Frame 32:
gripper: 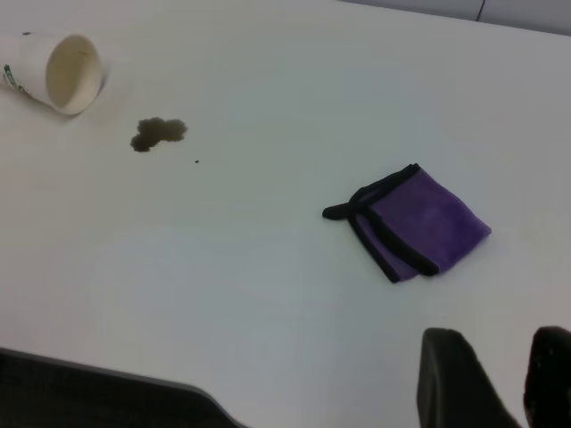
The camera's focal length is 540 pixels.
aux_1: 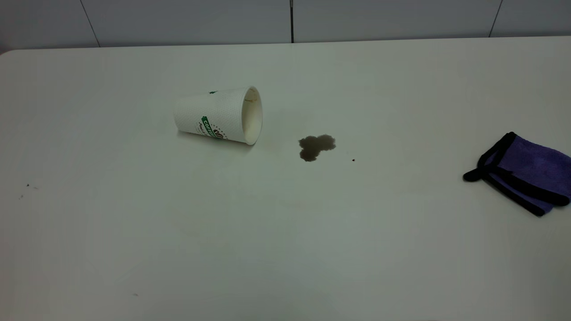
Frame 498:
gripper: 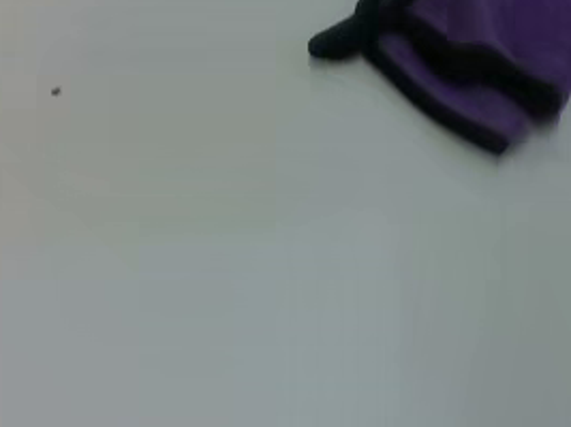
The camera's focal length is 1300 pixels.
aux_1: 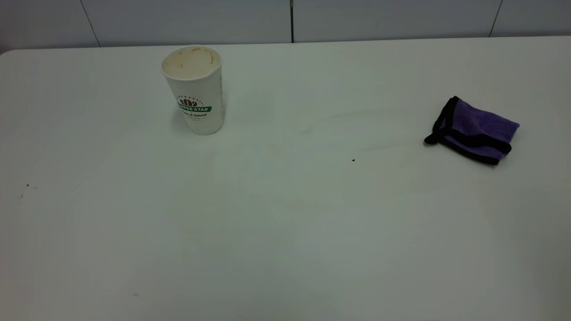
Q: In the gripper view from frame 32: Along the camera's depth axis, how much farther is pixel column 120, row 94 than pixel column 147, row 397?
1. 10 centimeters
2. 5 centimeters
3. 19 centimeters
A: 3. 19 centimeters
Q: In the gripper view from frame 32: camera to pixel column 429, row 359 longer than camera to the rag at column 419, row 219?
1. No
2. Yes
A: 1. No
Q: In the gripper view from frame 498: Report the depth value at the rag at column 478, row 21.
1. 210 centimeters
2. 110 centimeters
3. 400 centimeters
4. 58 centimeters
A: 4. 58 centimeters
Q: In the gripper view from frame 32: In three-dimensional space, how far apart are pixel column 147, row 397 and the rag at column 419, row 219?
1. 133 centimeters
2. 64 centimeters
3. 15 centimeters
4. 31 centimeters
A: 4. 31 centimeters
